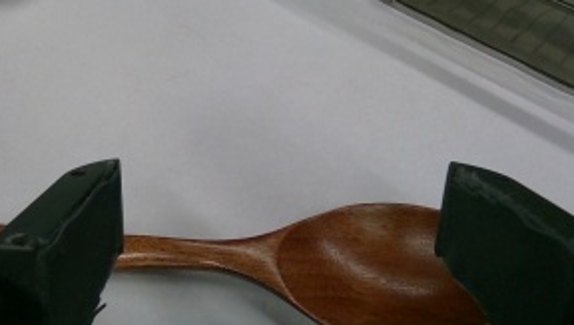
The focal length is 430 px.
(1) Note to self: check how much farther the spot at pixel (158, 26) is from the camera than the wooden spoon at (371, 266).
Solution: 7.1 cm
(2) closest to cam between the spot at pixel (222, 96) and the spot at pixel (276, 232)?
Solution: the spot at pixel (276, 232)
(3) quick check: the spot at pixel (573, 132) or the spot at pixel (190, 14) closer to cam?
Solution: the spot at pixel (573, 132)
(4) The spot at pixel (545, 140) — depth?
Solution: 17.4 cm
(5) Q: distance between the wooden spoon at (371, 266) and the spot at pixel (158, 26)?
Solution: 14.7 cm
